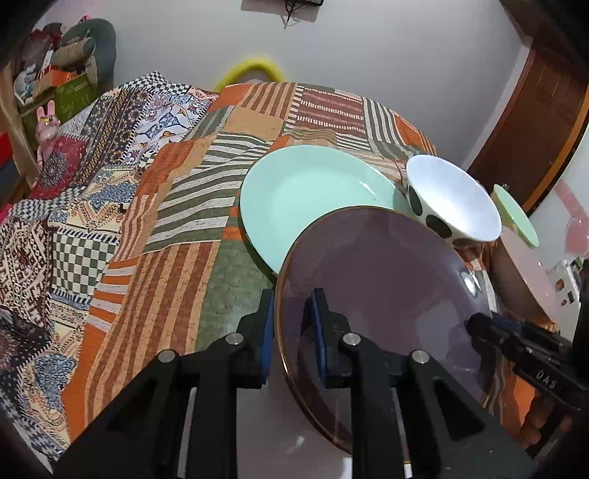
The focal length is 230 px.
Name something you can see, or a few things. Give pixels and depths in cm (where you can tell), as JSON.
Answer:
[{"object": "dark purple plate", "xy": [387, 287], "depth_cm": 15.3}, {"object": "large pink bowl", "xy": [526, 279]}, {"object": "mint plate", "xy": [316, 199], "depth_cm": 22.1}, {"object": "white bowl", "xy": [452, 195], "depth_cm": 25.4}, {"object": "patchwork quilt", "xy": [154, 228], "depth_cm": 22.7}, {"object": "small green bowl", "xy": [515, 217]}]

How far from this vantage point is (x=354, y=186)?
245mm

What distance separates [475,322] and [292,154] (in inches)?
9.47

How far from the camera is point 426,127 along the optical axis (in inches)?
57.58

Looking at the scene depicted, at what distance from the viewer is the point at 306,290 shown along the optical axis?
0.126m

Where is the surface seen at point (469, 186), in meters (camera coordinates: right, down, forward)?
(0.240, -0.072, 0.239)

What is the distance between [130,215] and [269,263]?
0.263 m

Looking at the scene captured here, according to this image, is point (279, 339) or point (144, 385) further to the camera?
point (279, 339)

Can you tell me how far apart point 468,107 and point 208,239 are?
221.8 centimetres

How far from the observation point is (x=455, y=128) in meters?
1.460

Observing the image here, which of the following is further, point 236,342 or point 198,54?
point 198,54

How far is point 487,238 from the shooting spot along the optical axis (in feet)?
0.561

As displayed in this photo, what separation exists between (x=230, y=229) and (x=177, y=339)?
97 mm

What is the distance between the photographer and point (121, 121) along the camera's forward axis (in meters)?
0.425

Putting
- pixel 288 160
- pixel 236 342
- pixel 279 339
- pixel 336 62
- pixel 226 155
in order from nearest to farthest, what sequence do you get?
pixel 236 342, pixel 279 339, pixel 288 160, pixel 226 155, pixel 336 62

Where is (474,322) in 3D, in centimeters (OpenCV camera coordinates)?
(14.9, 7.0, 13.5)

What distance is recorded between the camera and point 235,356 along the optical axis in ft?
0.230

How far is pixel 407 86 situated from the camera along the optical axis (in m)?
1.173
